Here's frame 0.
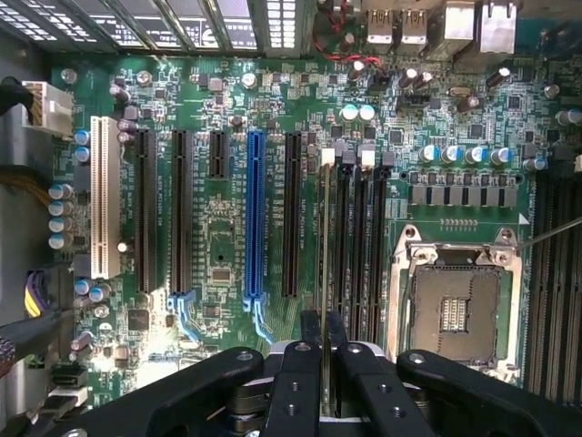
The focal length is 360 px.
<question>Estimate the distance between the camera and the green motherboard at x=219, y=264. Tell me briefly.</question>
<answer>Approximately 0.202 m.</answer>
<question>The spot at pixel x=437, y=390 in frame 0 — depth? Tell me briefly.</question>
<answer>About 0.095 m.</answer>
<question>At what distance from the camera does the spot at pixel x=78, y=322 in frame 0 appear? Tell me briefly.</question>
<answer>Depth: 0.202 m.</answer>
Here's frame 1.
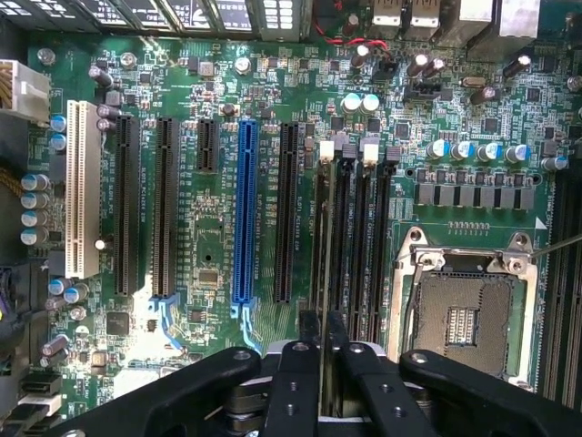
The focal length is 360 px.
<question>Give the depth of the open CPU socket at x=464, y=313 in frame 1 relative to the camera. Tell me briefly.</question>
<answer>About 0.186 m.</answer>
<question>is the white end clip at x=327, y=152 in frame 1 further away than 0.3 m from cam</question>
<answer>No.</answer>
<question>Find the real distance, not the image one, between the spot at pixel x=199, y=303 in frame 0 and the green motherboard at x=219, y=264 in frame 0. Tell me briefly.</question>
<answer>approx 0.025 m</answer>
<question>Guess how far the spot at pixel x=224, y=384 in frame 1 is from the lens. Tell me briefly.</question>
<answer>Somewhere near 0.093 m.</answer>
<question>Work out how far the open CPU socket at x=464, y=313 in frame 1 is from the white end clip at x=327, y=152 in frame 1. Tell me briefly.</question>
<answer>Around 0.110 m.</answer>
